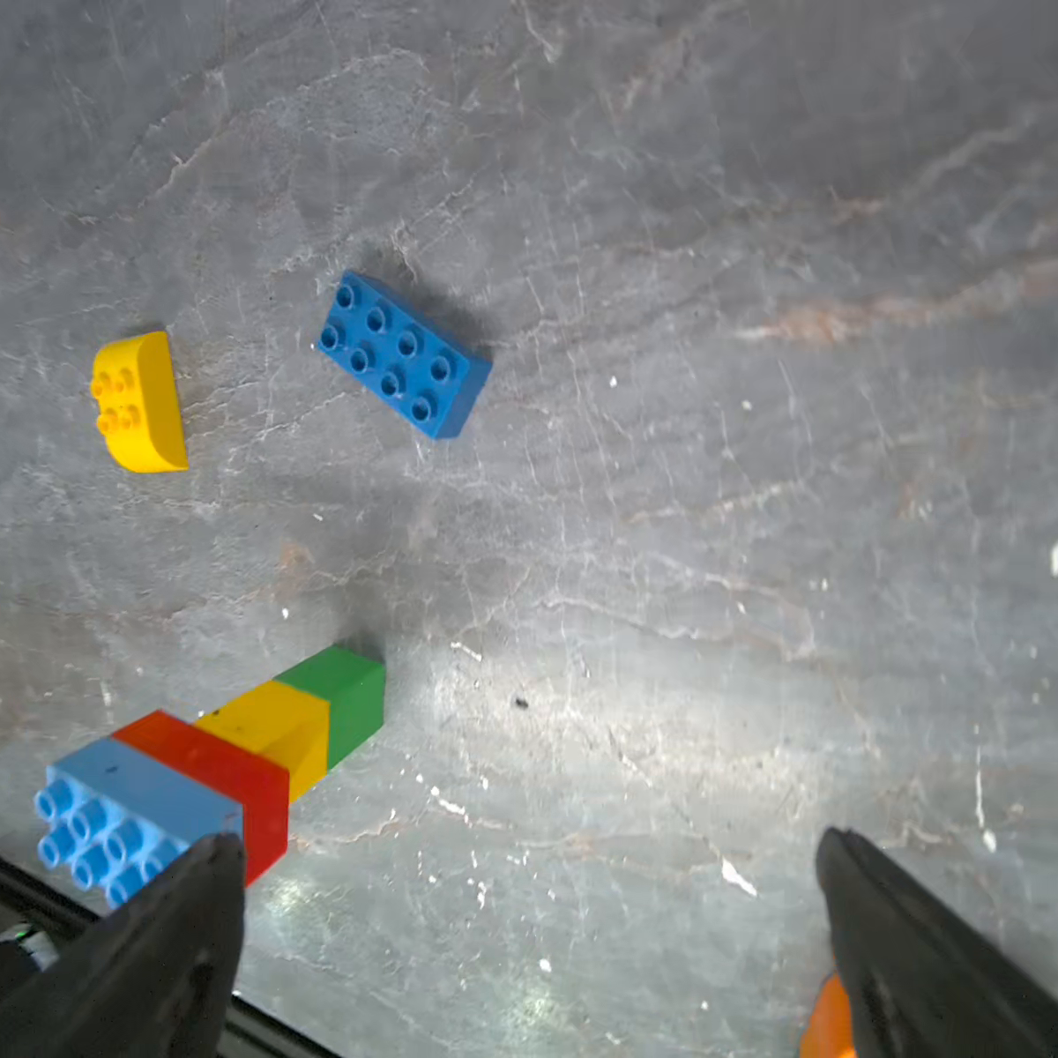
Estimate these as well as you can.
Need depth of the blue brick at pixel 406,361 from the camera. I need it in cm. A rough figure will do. 22 cm
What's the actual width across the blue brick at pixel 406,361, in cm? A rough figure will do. 3 cm
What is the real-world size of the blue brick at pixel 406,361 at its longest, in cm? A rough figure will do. 7 cm
